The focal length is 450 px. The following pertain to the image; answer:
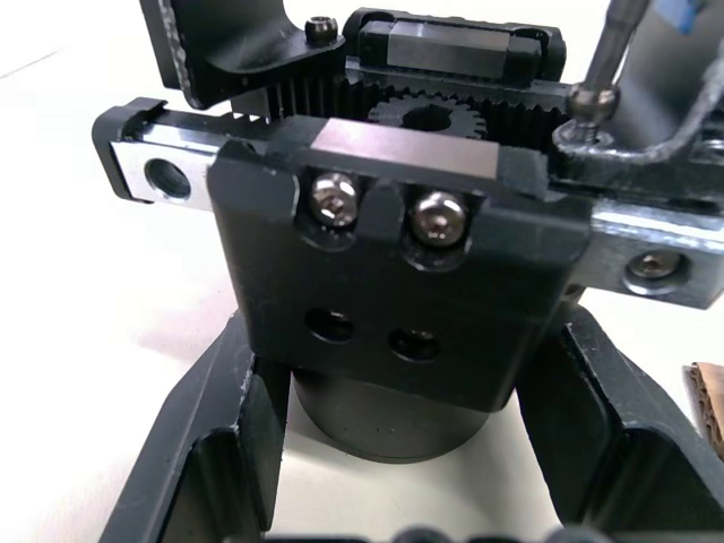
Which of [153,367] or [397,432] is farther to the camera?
[153,367]

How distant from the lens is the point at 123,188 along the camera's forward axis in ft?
0.209

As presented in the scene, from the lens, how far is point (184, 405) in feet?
0.202

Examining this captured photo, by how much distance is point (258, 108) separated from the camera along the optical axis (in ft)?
0.229

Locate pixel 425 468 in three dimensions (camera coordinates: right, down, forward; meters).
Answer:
(0.013, 0.039, 0.090)

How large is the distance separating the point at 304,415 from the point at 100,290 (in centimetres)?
6.8

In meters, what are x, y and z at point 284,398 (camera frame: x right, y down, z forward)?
(-0.013, 0.022, 0.078)

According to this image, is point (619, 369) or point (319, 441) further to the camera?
point (319, 441)

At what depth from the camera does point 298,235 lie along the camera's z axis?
4.8cm

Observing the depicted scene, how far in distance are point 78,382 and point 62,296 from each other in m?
0.030

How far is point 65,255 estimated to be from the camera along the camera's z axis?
131 millimetres

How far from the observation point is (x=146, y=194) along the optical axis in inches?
2.50

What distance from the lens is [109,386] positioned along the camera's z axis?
0.330ft

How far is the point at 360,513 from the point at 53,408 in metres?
0.069

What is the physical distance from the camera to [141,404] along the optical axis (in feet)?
0.320

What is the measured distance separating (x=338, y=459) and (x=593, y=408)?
51mm

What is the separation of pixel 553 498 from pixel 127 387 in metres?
0.089

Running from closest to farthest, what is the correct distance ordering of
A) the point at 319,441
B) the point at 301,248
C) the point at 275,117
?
the point at 301,248, the point at 275,117, the point at 319,441

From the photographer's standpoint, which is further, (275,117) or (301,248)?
(275,117)

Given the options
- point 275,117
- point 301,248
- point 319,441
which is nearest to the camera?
point 301,248

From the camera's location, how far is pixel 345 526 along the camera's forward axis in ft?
0.272

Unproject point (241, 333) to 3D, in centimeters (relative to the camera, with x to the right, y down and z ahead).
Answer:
(-1.9, 1.0, 7.3)

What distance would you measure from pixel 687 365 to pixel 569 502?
6.4 cm
